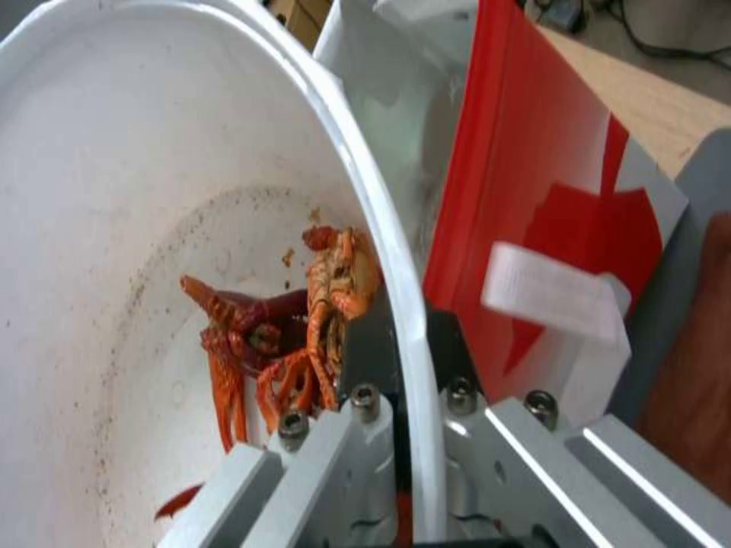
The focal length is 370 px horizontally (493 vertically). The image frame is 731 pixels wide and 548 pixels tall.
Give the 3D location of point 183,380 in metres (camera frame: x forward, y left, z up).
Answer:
(0.213, 0.104, -0.045)

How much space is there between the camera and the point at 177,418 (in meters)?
0.209

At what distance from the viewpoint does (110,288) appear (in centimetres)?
21.4

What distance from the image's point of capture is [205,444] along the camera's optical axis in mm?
206

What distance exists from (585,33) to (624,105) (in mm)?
1009

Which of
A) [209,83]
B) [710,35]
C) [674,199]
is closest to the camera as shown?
[209,83]

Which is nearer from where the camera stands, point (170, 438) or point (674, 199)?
point (170, 438)

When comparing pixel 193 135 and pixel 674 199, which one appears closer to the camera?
pixel 193 135

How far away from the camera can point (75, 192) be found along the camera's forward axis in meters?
0.197

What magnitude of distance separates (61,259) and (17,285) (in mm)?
22

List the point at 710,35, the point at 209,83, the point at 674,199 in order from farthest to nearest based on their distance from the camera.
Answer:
the point at 710,35 > the point at 674,199 > the point at 209,83

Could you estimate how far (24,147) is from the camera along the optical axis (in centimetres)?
18.1

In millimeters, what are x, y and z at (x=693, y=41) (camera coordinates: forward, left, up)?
(1019, -892, 481)

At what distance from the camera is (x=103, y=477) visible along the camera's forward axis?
0.675 ft

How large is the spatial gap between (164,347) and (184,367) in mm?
16

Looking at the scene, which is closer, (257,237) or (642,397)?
(257,237)

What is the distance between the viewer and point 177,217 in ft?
0.703

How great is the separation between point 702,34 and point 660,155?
97.9 cm

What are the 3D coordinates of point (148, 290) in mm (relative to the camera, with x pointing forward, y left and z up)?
(219, 128, -6)

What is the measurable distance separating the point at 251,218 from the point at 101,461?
0.431ft

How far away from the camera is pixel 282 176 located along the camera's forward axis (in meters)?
0.191

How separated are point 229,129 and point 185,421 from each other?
0.123 metres

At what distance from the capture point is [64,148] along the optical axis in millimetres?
187
